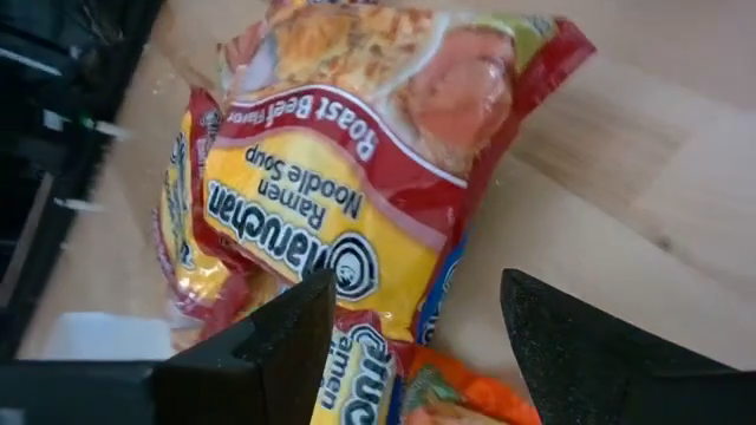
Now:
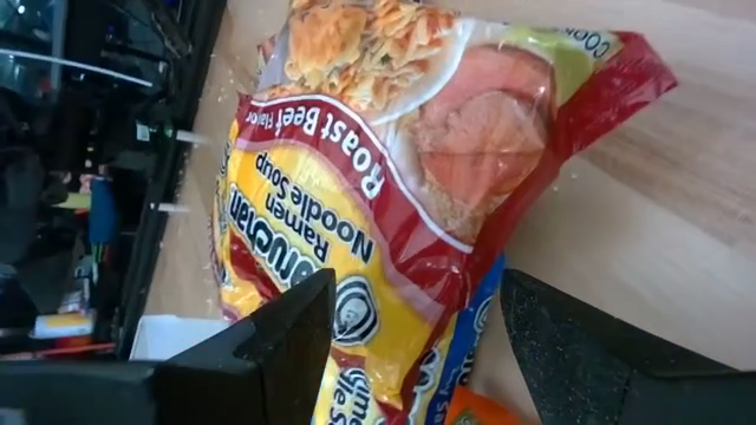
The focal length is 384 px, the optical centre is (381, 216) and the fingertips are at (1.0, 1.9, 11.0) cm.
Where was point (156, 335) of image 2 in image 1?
[81, 331]
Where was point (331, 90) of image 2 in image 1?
[322, 79]
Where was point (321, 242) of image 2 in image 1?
[318, 211]
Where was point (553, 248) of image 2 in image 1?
[498, 231]
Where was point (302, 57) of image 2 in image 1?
[290, 59]
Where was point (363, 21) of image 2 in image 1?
[347, 24]
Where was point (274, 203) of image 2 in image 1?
[268, 186]
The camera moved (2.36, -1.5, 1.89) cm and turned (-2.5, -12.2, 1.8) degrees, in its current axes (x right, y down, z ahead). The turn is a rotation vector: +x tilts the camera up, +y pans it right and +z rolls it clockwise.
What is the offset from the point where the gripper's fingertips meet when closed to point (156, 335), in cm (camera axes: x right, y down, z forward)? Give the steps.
Match in image 1: (81, 331)
Lens distortion: small
Without the rotation = (81, 331) rotated by (2.5, 12.2, -1.8) degrees = (201, 307)
Parallax in x = 201 - 156 = 45 px
Pixels from centre = 201 - 381 = -180 px
Depth = (focal length · move right - pixels from centre · move ahead) / parallax = (384 · 2.36 - (-180) · 1.89) / 45 = (906.24 - (-340.2)) / 45 = 1246.44 / 45 = 27.7 cm
Right of the camera ≈ -16.4 cm
Down from the camera ≈ 8.7 cm
From the fingertips = (right, down, depth) - fingertips = (-16.4, 8.7, 27.7) - (1.0, 1.9, 11.0) = (-17.4, 6.8, 16.7) cm
Between the fingers? no
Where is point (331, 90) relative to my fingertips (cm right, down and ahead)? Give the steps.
Match in image 1: (322, 79)
Lens distortion: small
Without the rotation = (322, 79) rotated by (2.5, 12.2, -1.8) degrees = (399, 62)
Parallax in x = 399 - 331 = 68 px
Pixels from centre = 399 - 381 = 18 px
Depth = (focal length · move right - pixels from centre · move ahead) / parallax = (384 · 2.36 - 18 · 1.89) / 68 = (906.24 - 34.02) / 68 = 872.22 / 68 = 12.8 cm
Right of the camera = (x - centre x) · depth / focal length = (331 - 381) · 12.8 / 384 = -1.7 cm
Down from the camera = (y - centre y) · depth / focal length = (90 - 216) · 12.8 / 384 = -4.2 cm
From the fingertips = (right, down, depth) - fingertips = (-1.7, -4.2, 12.8) - (1.0, 1.9, 11.0) = (-2.7, -6.1, 1.8) cm
Between the fingers? no
